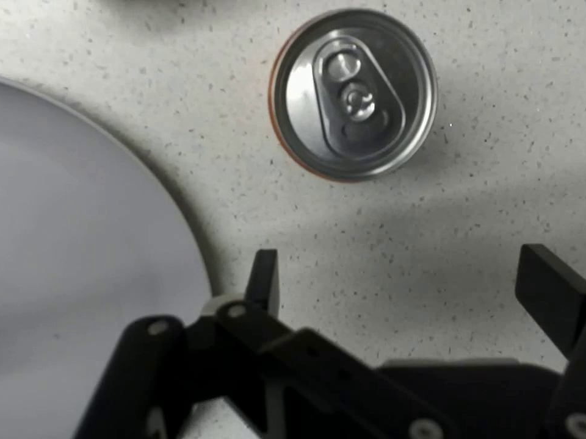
Along the camera's viewing axis, the spot at pixel (20, 52) is 231 millimetres out.
Along the camera's viewing axis, the spot at pixel (116, 367) is 93 millimetres out.
Along the camera's viewing axis, the spot at pixel (458, 203) is 259 millimetres out.
Along the camera's viewing axis, the spot at pixel (368, 40) is 139 millimetres out.
Along the camera's viewing axis, the spot at pixel (223, 137) is 245 millimetres out.
Along the camera's viewing axis, the spot at pixel (115, 275) is 258 millimetres out.
